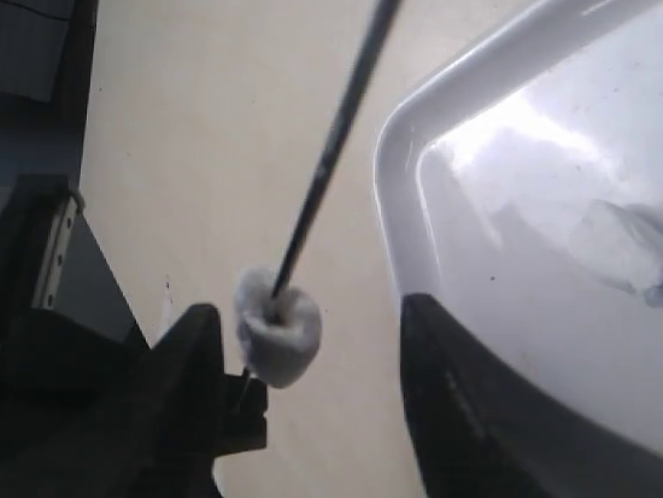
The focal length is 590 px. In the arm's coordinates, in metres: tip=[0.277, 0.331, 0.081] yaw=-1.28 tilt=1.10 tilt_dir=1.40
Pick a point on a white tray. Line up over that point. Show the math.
White tray: pixel (564, 112)
Where the gripper would land: (595, 319)
Gap right in the picture: about -0.008 m
Gap up in the picture: about 0.059 m
Picture right, in the arm's axes = (cos(yaw), sin(yaw)) = (cos(-1.28), sin(-1.28)) = (0.287, -0.958)
Picture up, in the arm's axes = (-sin(yaw), cos(yaw)) = (0.958, 0.287)
Move = gap right * picture right + gap up * picture up = -0.008 * (0.287, -0.958) + 0.059 * (0.958, 0.287) = (0.054, 0.025) m
New position = tip + move = (0.277, 0.331) + (0.054, 0.025) = (0.331, 0.356) m
Length of the move = sqrt(0.054^2 + 0.025^2) = 0.060 m
Lined up to begin with (within 0.02 m)? 0.060 >= 0.02, so no
